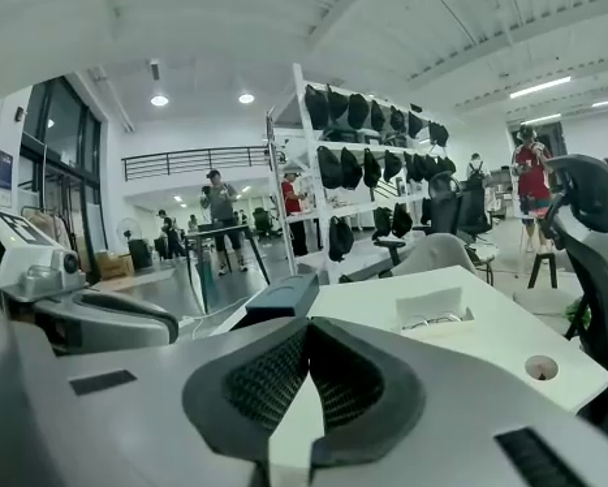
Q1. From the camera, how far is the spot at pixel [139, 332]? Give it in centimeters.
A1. 10.6 centimeters.

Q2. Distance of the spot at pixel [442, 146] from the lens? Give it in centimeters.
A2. 191.8 centimeters.

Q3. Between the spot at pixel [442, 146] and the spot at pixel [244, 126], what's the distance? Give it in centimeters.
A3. 672.0 centimeters.

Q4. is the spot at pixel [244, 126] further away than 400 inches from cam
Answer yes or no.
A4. No.

